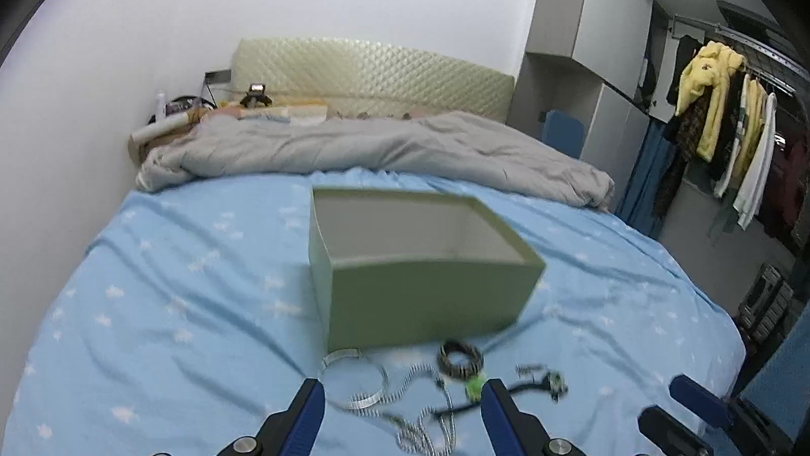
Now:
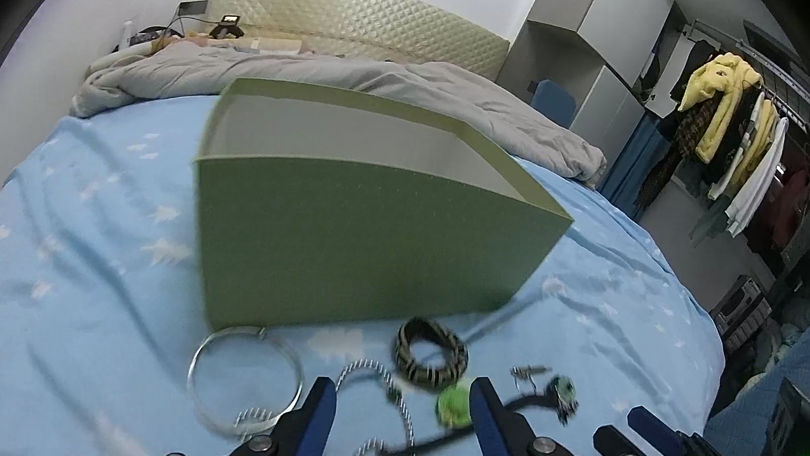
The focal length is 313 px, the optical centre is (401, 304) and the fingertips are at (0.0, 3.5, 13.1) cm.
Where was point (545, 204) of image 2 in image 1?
[531, 258]
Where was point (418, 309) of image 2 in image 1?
[452, 333]
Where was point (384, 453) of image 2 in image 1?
[436, 414]
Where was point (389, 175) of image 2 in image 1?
[426, 267]
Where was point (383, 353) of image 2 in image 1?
[432, 360]
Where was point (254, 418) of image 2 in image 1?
[359, 399]
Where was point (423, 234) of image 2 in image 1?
[448, 292]
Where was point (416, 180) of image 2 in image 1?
[445, 264]
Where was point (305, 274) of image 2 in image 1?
[385, 319]
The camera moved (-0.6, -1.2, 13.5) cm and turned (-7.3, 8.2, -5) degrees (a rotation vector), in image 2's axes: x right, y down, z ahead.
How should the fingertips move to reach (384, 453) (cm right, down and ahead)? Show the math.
Match in image 1: (436, 414)
Lens distortion: small
Corrected for the turn = (436, 414) rotated by (7.3, -8.2, 5) degrees = (383, 371)
Disparity in y = 371 - 453 = -82 px
Pixels from centre = 371 - 304 = 67 px
Depth = (focal length * move down - pixels from centre * move ahead) / disparity = (313 * (-1.2) - 67 * 13.5) / (-82) = (-375.6 - 904.5) / (-82) = -1280.1 / (-82) = 15.6 cm
Right of the camera ≈ -0.9 cm
Down from the camera ≈ 8.1 cm
Offset = (right, down, depth) - fingertips = (-0.9, 8.1, 15.6) - (0.0, 3.5, 13.1) = (-0.9, 4.6, 2.5) cm
Would closing now pinch that exact spot? no
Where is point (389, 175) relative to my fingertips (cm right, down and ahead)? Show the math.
Match in image 1: (426, 267)
Lens distortion: too large to triangulate
Estimated depth ≈ 13.1 cm
Right of the camera ≈ -0.6 cm
Down from the camera ≈ -5.7 cm
Offset = (right, down, depth) - fingertips = (-0.6, -5.7, 13.1) - (0.0, 3.5, 13.1) = (-0.6, -9.2, 0.0) cm
Would closing now pinch that exact spot? no
